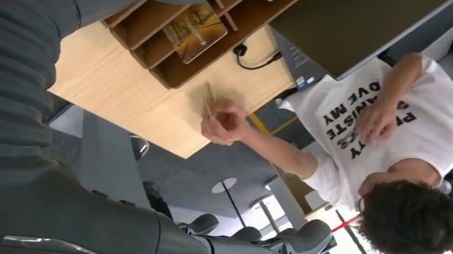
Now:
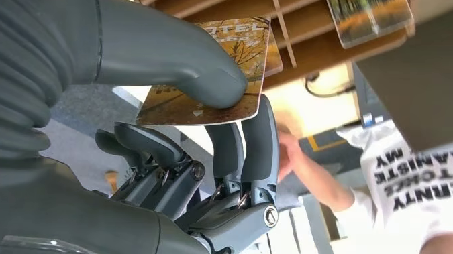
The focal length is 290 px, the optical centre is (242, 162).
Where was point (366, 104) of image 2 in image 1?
[295, 67]
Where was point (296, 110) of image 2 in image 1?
[236, 87]
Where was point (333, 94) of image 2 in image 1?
[264, 64]
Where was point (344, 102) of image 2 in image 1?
[276, 71]
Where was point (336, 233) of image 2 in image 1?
[308, 207]
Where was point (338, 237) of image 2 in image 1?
[311, 210]
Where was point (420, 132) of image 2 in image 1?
[334, 61]
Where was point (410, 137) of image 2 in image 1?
[328, 68]
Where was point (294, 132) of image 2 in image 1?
[240, 109]
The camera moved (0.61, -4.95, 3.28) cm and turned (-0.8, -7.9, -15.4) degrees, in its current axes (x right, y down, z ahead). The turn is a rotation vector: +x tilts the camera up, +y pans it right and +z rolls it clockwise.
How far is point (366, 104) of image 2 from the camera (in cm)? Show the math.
In image 1: (295, 67)
Lens distortion: small
With the camera's turn undone = (295, 67) rotated by (0.8, 7.9, 15.4) degrees = (363, 82)
Parallax in y = 82 - 104 = -22 px
Pixels from centre = 82 - 162 = -80 px
Depth = (focal length × move down - pixels from centre × move ahead) / parallax = (290 × (-4.95) - (-80) × 3.28) / (-22) = (-1435.5 - (-262.4)) / (-22) = -1173.1 / (-22) = 53.3 cm
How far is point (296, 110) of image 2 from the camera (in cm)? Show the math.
In image 1: (236, 87)
Lens distortion: small
With the camera's turn undone = (236, 87) rotated by (0.8, 7.9, 15.4) degrees = (297, 88)
Parallax in y = 88 - 110 = -22 px
Pixels from centre = 88 - 162 = -74 px
Depth = (focal length × move down - pixels from centre × move ahead) / parallax = (290 × (-4.95) - (-74) × 3.28) / (-22) = (-1435.5 - (-242.72)) / (-22) = -1192.78 / (-22) = 54.2 cm
